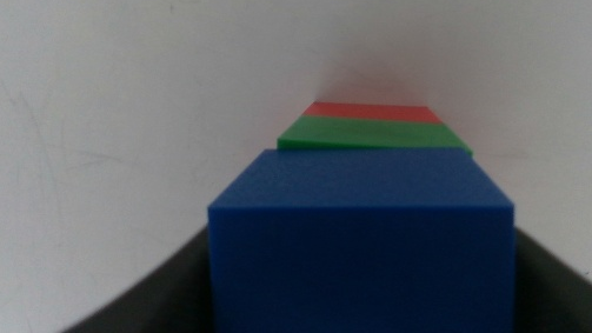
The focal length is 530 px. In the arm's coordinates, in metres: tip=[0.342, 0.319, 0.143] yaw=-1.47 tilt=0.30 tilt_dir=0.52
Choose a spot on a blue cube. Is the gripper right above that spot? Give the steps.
Blue cube: at (358, 251)
Going straight down, the gripper lands at: (359, 261)
Gap right in the picture ≈ 0.001 m
Gap up in the picture ≈ 0.009 m
Picture right, in the arm's axes = (cos(yaw), sin(yaw)) = (cos(-1.47), sin(-1.47)) = (0.101, -0.995)
Picture up, in the arm's axes = (-sin(yaw), cos(yaw)) = (0.995, 0.101)
Move = gap right × picture right + gap up × picture up = 0.001 × (0.101, -0.995) + 0.009 × (0.995, 0.101) = (0.009, 0.000) m
New position = tip + move = (0.342, 0.319) + (0.009, 0.000) = (0.351, 0.319) m
Distance to move = √(0.009² + 0.000²) = 0.009 m
Lined up (within 0.02 m)? 0.009 < 0.02, so yes
